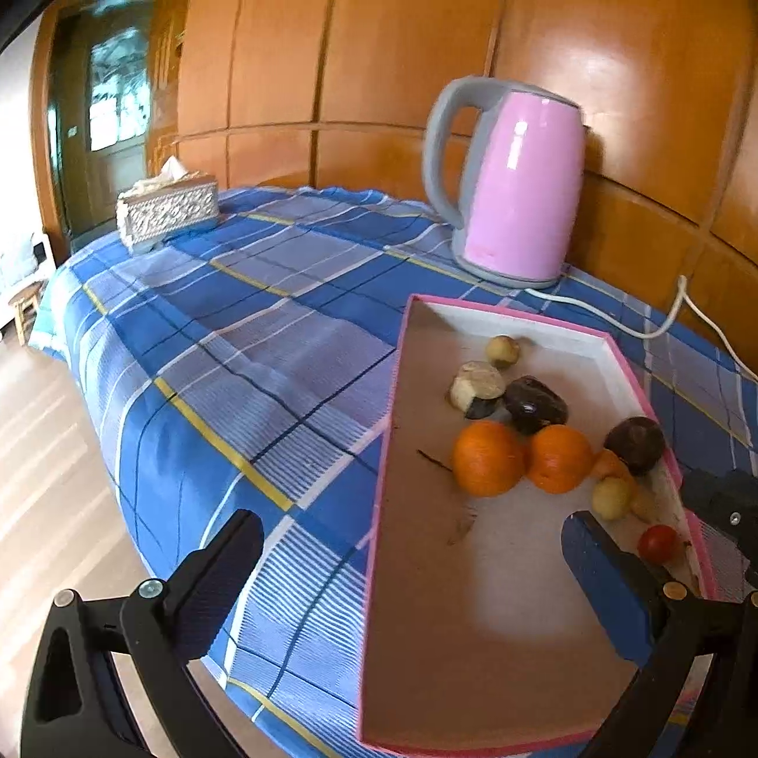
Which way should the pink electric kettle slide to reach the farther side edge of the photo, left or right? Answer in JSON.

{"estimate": "left"}

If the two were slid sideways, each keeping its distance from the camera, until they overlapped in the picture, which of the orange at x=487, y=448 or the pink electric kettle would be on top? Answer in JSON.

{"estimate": "the orange"}

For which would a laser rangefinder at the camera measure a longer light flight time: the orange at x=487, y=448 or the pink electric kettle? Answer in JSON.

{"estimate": "the pink electric kettle"}

